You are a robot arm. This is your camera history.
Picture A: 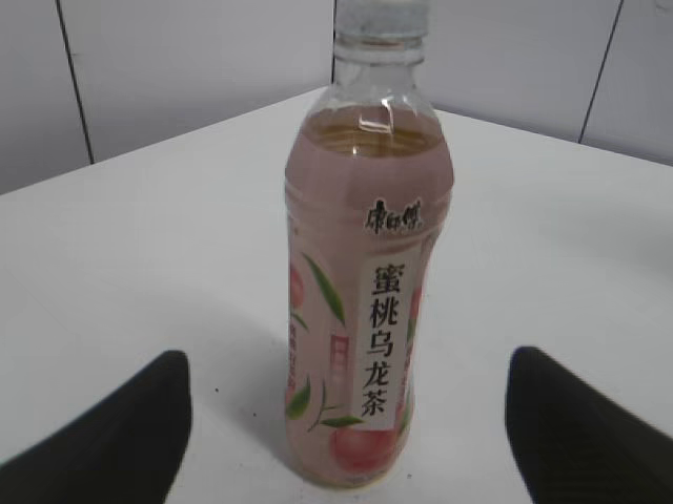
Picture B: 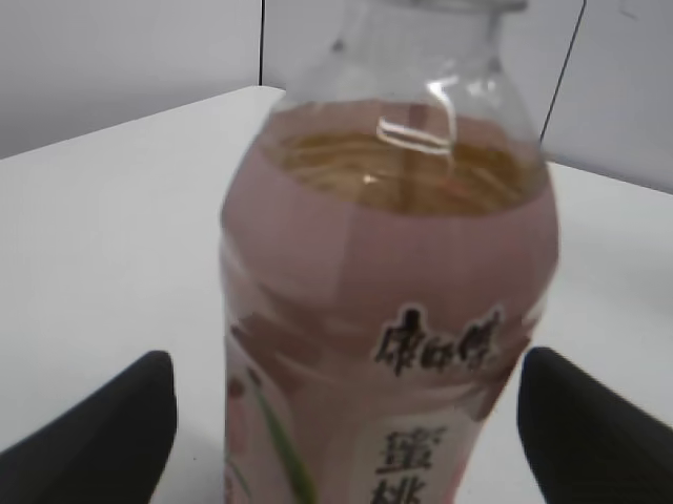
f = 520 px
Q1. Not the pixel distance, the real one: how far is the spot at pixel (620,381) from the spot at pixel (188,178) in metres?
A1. 0.356

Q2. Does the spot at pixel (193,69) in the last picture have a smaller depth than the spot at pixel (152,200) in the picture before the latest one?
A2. No.

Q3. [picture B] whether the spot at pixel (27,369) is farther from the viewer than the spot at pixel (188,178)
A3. No.

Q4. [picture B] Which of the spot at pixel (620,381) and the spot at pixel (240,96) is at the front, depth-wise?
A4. spot at pixel (620,381)

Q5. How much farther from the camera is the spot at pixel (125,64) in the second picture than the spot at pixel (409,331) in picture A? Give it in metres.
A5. 0.368

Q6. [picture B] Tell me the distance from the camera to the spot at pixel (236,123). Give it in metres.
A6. 0.582

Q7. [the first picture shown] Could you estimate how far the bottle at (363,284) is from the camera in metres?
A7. 0.190

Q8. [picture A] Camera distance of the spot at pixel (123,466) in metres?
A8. 0.088

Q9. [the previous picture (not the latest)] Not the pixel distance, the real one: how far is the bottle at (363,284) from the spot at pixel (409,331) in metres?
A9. 0.035

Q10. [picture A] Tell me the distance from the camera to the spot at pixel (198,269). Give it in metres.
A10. 0.392

